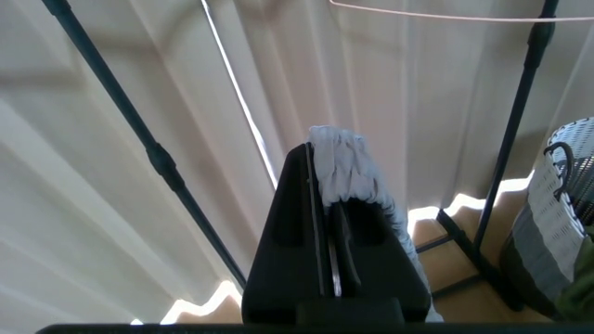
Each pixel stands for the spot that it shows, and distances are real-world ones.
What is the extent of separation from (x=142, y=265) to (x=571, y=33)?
4.591 ft

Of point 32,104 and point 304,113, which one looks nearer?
point 32,104

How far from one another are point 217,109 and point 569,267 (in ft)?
2.744

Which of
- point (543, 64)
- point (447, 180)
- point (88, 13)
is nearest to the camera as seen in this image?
point (88, 13)

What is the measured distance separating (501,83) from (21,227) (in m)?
1.303

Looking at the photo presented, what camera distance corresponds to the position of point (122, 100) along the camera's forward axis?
423mm

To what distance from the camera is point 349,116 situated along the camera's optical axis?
77.9cm

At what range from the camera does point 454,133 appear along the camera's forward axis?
0.929m

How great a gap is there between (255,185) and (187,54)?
391 mm

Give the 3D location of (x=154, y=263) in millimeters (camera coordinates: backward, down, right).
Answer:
(-949, 316, -435)

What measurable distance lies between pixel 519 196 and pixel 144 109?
4.367 feet

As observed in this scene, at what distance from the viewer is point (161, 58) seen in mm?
589

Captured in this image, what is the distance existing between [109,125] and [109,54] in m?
0.165

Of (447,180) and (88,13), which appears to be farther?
(447,180)

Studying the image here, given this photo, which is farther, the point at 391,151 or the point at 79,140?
the point at 391,151

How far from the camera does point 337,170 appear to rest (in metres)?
0.096

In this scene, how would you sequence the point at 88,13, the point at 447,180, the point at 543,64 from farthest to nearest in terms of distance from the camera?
the point at 447,180, the point at 543,64, the point at 88,13

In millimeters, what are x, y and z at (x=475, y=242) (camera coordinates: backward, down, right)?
(-1026, 270, 623)

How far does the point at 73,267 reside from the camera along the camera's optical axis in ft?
2.841

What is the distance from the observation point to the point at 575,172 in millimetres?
929

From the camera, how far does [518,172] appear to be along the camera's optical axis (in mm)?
1152

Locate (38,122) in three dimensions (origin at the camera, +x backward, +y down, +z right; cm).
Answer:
(-57.8, -7.9, -48.5)

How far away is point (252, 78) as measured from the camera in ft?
2.027
